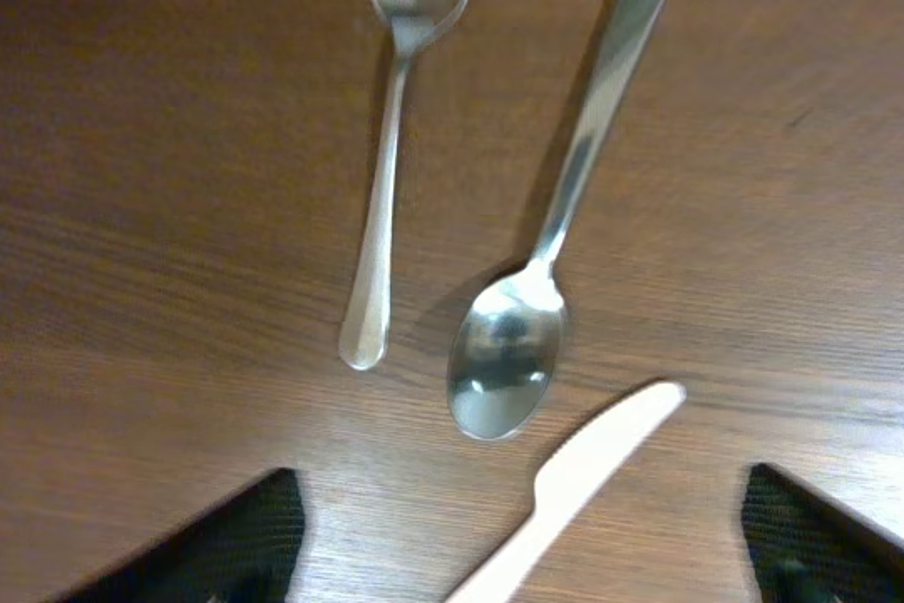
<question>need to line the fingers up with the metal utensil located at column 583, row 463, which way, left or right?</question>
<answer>Right</answer>
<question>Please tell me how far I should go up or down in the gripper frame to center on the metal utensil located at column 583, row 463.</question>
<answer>Down 9.2 centimeters</answer>
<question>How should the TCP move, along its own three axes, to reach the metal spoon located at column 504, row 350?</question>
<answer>Left 0.8 centimeters, down 3.9 centimeters, forward 11.3 centimeters</answer>
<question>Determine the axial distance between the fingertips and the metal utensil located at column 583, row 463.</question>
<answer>10.8 centimeters</answer>
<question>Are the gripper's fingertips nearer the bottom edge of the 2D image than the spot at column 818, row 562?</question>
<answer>No</answer>
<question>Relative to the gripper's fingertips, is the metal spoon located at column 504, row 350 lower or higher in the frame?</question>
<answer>Higher</answer>
